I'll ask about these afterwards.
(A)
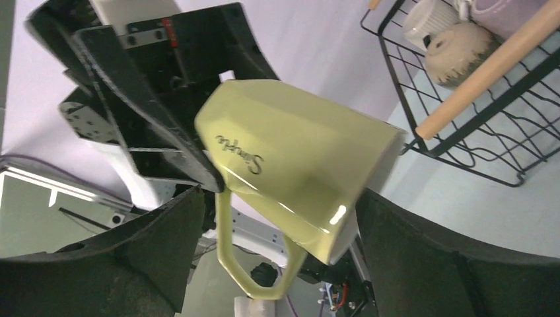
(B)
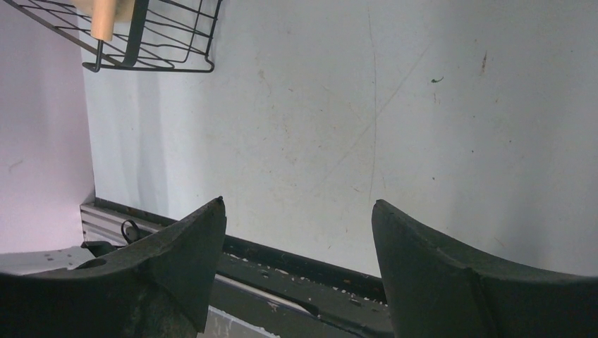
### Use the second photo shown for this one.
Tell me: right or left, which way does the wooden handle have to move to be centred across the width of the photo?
right

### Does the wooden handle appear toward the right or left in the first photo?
right

